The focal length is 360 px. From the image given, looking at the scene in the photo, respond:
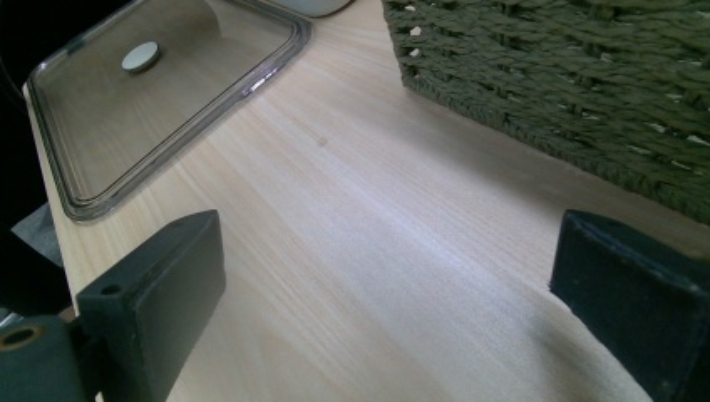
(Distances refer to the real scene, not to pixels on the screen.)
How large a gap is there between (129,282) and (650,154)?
141 mm

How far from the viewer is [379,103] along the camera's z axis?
193 millimetres

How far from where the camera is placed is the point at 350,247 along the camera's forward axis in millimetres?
151

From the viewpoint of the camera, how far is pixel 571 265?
8.6 centimetres

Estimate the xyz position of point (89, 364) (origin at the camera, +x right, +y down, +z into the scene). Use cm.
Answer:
(-4.1, 2.5, 5.6)

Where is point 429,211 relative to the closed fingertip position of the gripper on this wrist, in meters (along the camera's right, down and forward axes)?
(0.022, -0.004, 0.036)

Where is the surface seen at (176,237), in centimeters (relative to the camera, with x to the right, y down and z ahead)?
(-3.8, 0.8, 7.9)

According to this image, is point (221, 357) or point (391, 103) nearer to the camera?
point (221, 357)

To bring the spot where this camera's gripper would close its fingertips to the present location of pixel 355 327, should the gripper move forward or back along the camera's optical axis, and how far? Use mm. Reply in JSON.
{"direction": "forward", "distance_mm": 20}

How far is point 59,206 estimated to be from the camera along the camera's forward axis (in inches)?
9.40

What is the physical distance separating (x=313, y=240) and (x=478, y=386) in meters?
0.08

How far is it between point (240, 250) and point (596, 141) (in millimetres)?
150

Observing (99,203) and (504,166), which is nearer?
(504,166)

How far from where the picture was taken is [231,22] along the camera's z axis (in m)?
0.30

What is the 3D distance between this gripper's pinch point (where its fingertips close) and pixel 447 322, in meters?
0.04

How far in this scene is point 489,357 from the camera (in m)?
0.11

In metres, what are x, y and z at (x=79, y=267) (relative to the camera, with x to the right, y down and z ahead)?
(-0.153, 0.037, 0.201)

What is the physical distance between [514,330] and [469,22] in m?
0.11

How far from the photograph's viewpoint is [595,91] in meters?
0.11

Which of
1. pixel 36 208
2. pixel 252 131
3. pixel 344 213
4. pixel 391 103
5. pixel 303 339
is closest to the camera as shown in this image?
pixel 303 339

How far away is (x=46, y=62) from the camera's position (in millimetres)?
397

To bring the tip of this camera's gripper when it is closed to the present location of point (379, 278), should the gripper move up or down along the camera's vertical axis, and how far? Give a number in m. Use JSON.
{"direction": "down", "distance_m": 0.022}

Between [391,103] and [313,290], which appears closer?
[313,290]

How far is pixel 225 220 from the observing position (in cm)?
18.4

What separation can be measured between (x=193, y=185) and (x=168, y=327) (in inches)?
6.05

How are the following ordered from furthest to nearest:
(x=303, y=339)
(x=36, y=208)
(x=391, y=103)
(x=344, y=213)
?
1. (x=36, y=208)
2. (x=391, y=103)
3. (x=344, y=213)
4. (x=303, y=339)

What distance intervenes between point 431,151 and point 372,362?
9.2 centimetres
